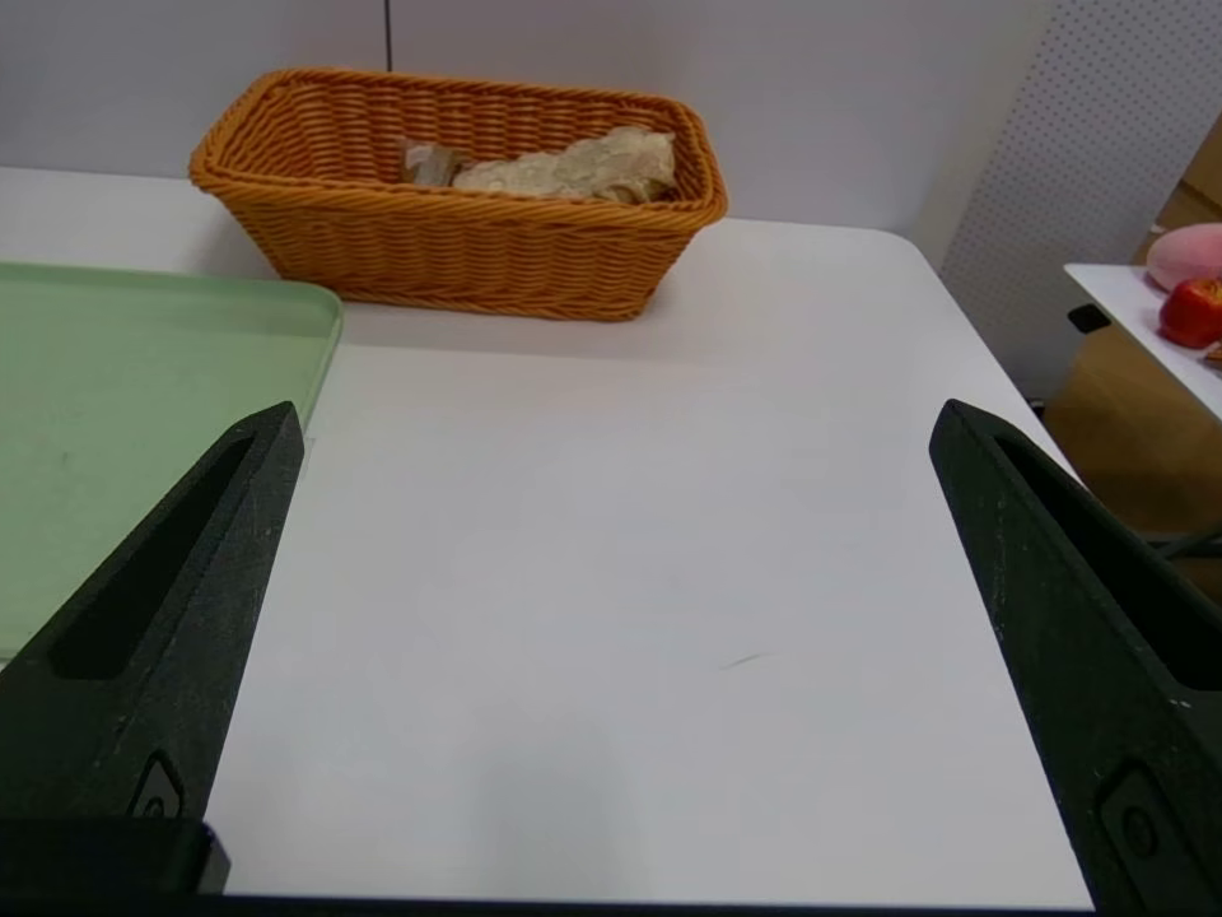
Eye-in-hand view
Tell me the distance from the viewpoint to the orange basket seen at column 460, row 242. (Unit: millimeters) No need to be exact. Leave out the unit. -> 451
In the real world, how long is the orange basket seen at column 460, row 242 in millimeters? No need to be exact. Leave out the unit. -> 277
